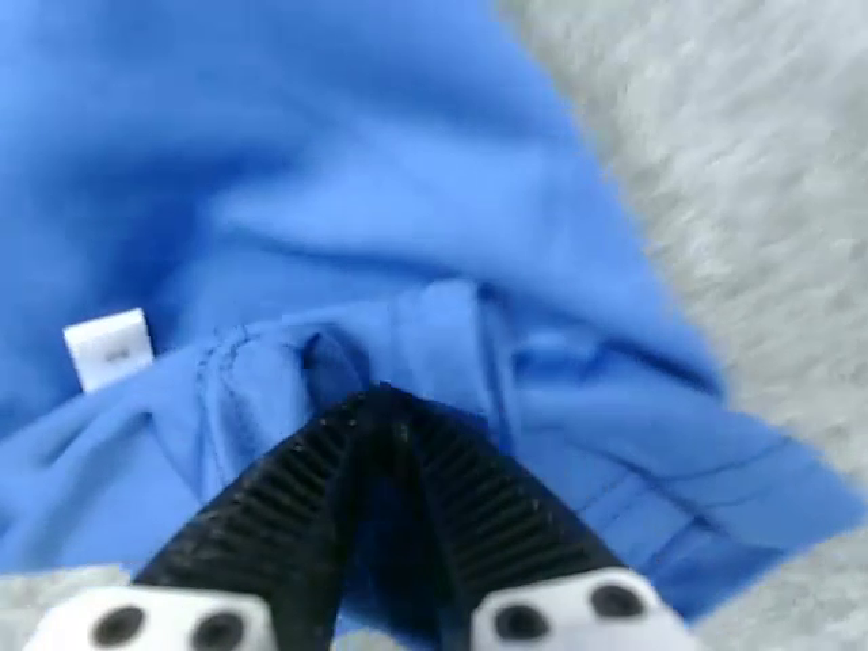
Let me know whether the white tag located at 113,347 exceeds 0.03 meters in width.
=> No.
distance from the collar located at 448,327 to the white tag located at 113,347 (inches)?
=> 2.9 inches.
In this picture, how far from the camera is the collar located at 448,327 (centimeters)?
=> 12.8 centimeters.
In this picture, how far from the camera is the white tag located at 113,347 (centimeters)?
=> 13.5 centimeters.
